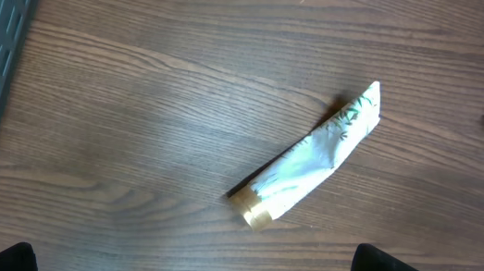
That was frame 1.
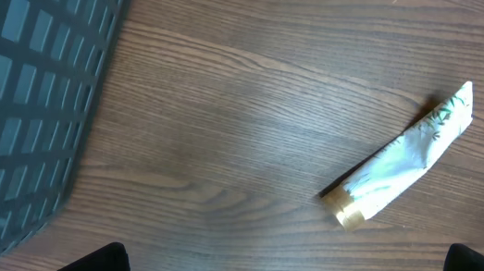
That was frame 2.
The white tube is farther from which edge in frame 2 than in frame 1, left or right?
left

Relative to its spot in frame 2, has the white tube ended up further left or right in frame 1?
left

